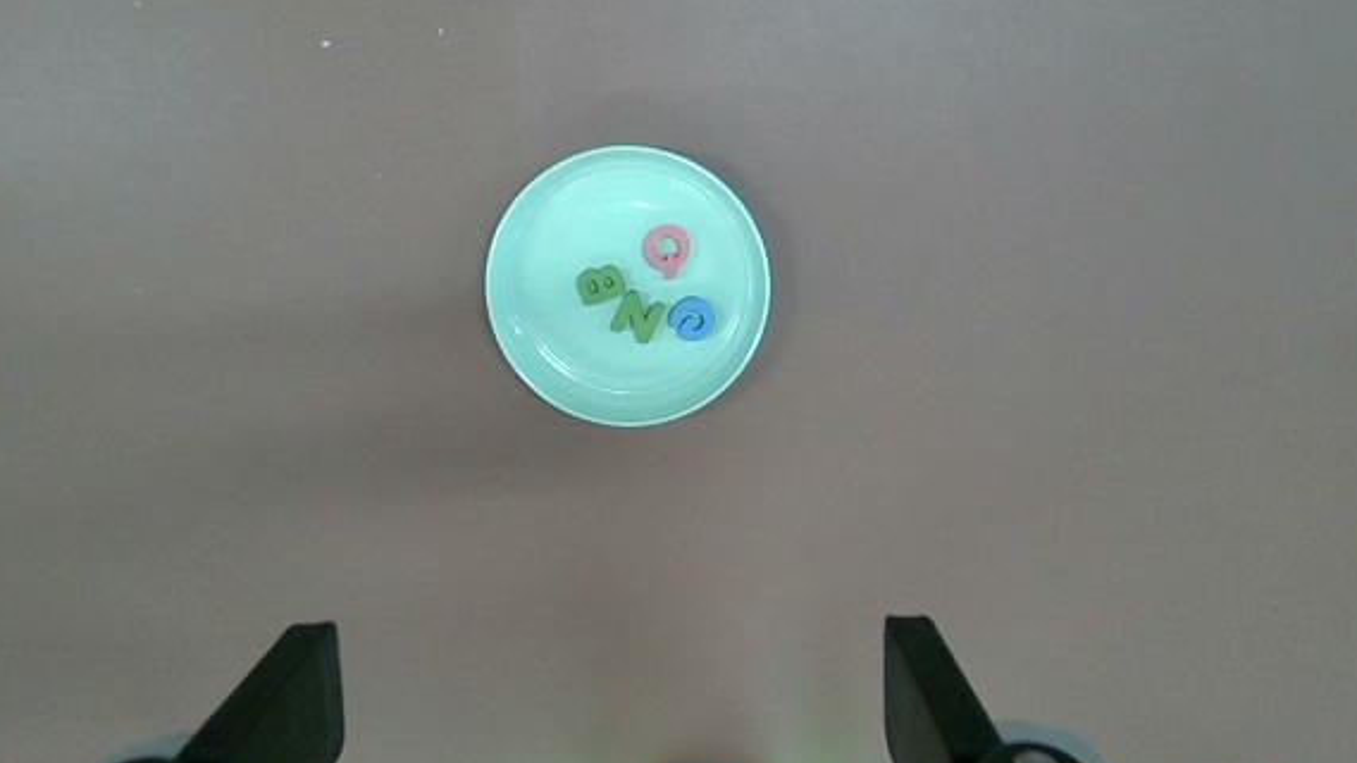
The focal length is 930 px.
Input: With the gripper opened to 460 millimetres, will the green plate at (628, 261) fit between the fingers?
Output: Yep.
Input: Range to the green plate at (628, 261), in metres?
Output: Roughly 0.662 metres.
